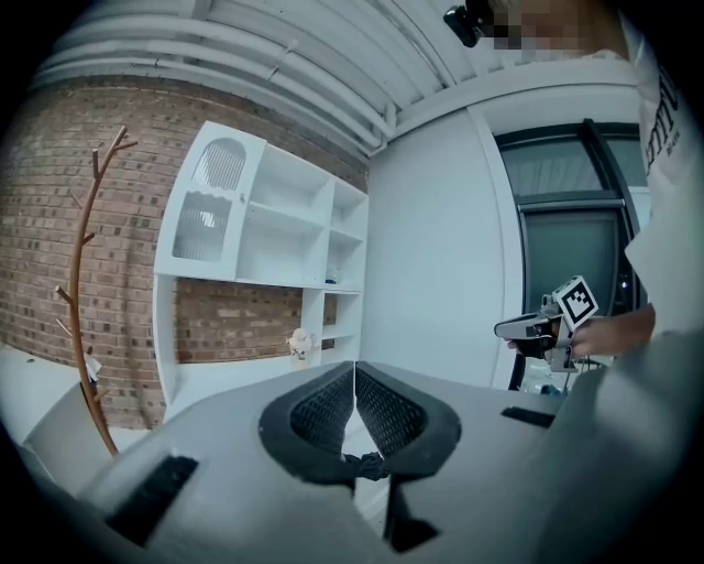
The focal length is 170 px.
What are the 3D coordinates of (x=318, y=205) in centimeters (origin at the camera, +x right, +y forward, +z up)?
(-19.3, 91.8, 44.8)

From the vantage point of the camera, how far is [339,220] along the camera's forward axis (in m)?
1.181

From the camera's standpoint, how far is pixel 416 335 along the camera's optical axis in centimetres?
102.4

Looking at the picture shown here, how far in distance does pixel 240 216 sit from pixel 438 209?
112.1 centimetres

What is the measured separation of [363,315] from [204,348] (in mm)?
1131

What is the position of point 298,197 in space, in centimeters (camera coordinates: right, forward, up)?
(-32.7, 94.6, 52.2)

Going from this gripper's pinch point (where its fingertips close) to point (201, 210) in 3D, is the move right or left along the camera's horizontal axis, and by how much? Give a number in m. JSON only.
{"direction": "left", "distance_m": 0.544}

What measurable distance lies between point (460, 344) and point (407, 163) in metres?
1.406

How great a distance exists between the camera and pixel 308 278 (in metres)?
0.898

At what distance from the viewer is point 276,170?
0.762 meters

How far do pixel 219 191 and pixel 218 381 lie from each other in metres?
0.854

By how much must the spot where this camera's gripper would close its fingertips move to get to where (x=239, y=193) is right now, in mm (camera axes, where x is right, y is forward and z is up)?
(-440, 417, 395)

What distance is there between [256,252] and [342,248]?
55.3 cm

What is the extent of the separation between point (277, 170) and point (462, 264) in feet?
3.839

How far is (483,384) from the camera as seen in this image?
68.3 cm

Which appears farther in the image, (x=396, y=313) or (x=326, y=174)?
(x=396, y=313)

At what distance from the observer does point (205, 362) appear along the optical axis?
657mm

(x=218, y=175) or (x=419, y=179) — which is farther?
(x=419, y=179)

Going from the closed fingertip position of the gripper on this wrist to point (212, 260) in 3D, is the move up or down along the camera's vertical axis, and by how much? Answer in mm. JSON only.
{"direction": "up", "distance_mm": 130}

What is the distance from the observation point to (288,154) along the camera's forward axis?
2.190ft

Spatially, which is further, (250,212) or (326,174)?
(326,174)

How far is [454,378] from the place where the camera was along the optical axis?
0.804 m

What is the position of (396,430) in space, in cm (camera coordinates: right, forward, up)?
(2.2, 6.4, -7.3)

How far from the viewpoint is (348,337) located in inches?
40.97

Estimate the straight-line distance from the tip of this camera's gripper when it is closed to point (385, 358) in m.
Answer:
1.210

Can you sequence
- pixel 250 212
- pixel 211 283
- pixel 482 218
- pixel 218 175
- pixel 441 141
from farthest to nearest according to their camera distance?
pixel 441 141 > pixel 482 218 > pixel 211 283 > pixel 250 212 > pixel 218 175

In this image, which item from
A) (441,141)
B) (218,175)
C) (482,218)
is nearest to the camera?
(218,175)
